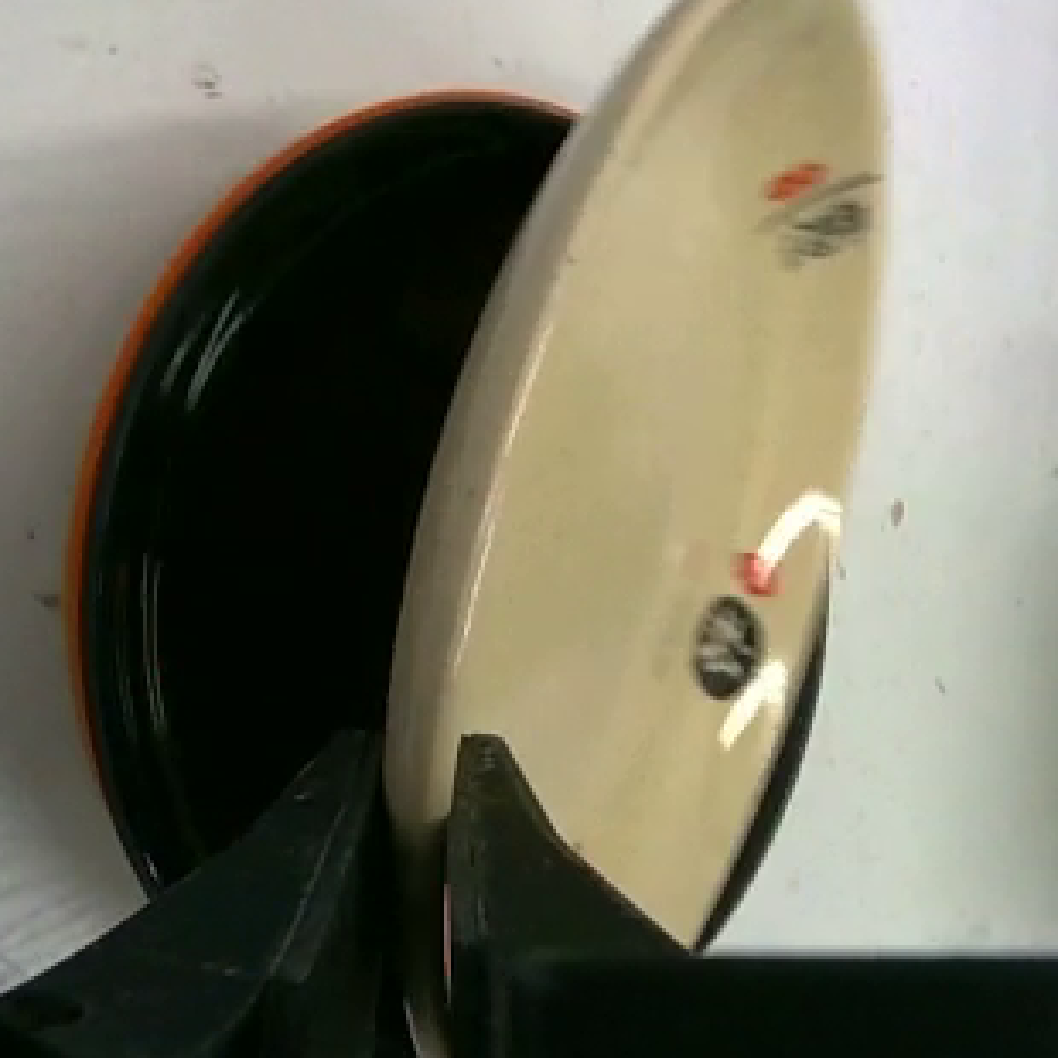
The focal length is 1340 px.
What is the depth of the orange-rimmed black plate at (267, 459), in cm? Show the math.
True span: about 11.0 cm
Edges: (137, 879), (386, 102)
Span in the image = sqrt((386 - 137)^2 + (879 - 102)^2) = 816 px
Depth = focal length * true span / span in the image = 1340 * 11.0 / 816 = 18.1 cm
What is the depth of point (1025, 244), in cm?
33.8
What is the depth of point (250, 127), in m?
0.20
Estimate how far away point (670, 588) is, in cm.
22.9
